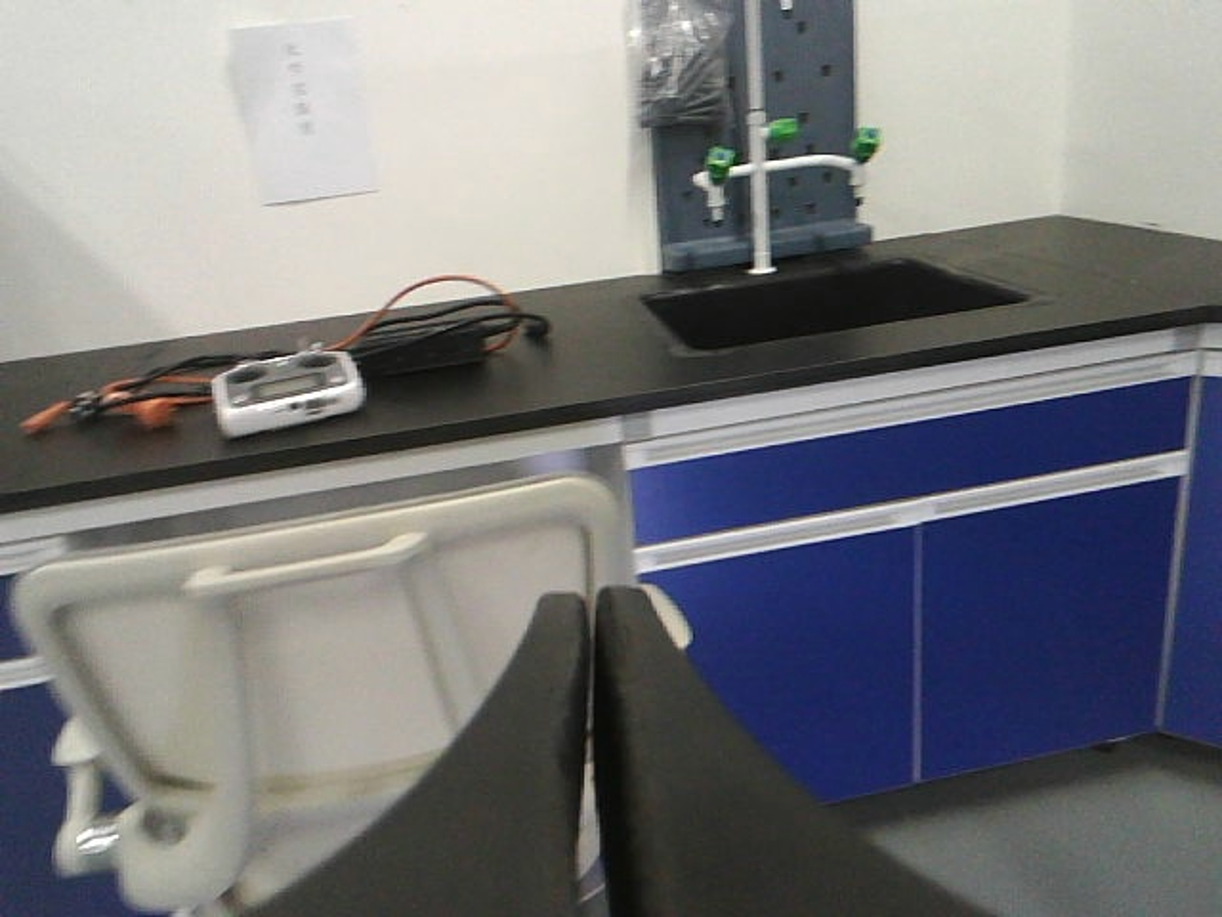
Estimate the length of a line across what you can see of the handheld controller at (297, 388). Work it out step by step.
True size ≈ 17.5 cm
Endpoints: (212, 406), (361, 375)
Size in the image = sqrt((361 - 212)^2 + (406 - 375)^2) = 152 px
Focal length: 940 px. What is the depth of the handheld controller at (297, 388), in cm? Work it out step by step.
Distance = focal length * true size / size in the image = 940 * 17.5 / 152 = 108.2 cm
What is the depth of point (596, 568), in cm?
72.0
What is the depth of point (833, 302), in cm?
164.3
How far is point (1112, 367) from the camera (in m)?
1.236
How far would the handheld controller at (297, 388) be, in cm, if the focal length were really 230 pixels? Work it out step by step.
Distance = focal length * true size / size in the image = 230 * 17.5 / 152 = 26.5 cm
